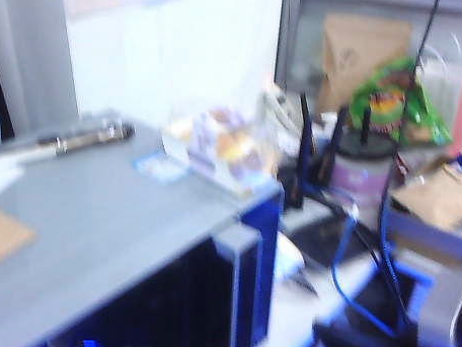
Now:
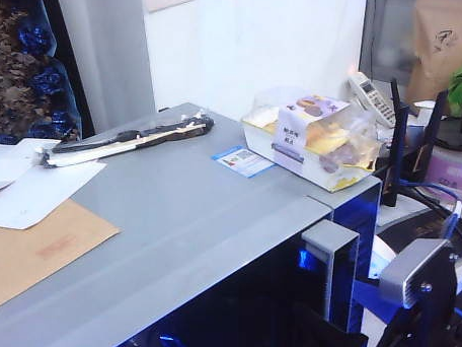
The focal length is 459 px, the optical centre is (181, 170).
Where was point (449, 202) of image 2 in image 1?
[347, 205]
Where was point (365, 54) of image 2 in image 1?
[279, 68]
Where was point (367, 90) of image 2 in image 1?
[280, 102]
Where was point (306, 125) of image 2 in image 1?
[217, 133]
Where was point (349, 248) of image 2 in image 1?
[255, 249]
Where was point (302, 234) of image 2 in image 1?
[213, 237]
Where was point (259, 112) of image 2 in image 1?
[176, 119]
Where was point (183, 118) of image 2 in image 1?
[104, 123]
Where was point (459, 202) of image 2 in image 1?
[355, 205]
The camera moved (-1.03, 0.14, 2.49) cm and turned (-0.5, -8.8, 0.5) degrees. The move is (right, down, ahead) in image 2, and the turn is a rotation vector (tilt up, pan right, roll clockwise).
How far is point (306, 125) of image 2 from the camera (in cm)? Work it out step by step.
Match in image 1: (217, 133)
Lens distortion: small
Without the rotation = (217, 133) rotated by (0.5, 8.8, -0.5) degrees = (289, 127)
Parallax in x = 289 - 306 = -17 px
Pixels from centre = 289 - 181 = 108 px
Depth = (focal length * move right - pixels from centre * move ahead) / parallax = (459 * (-1.03) - 108 * 2.49) / (-17) = (-472.77 - 268.92) / (-17) = -741.69 / (-17) = 43.6 cm
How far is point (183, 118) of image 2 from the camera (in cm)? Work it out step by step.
Match in image 1: (104, 123)
Lens distortion: small
Without the rotation = (104, 123) rotated by (0.5, 8.8, -0.5) degrees = (175, 120)
Parallax in x = 175 - 183 = -8 px, too small to triangulate
Depth by eye ≈ 61.6 cm
